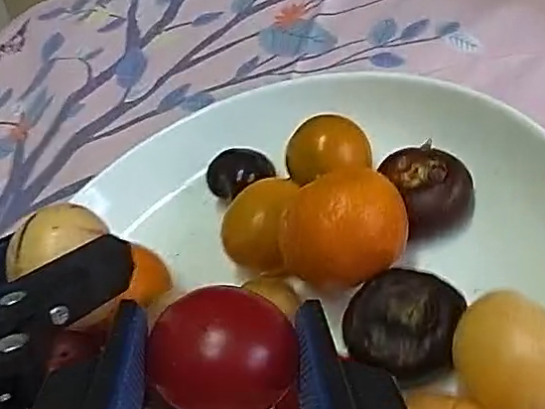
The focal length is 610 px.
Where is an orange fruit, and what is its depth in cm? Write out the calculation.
Position in the image: (342, 232)
Opposite edges: (279, 243), (405, 212)
Span in the image = √((405 - 279)² + (243 - 212)²) = 130 px
Real span ≈ 4.6 cm
Distance from the camera = focal length · real span / span in the image = 610 · 4.6 / 130 = 21.6 cm
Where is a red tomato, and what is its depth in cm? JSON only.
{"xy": [220, 348], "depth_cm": 11.3}
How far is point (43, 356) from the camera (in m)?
0.12
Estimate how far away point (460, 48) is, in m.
0.32
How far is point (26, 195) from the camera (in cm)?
39.8
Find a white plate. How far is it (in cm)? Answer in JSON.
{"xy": [541, 232], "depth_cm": 20.1}
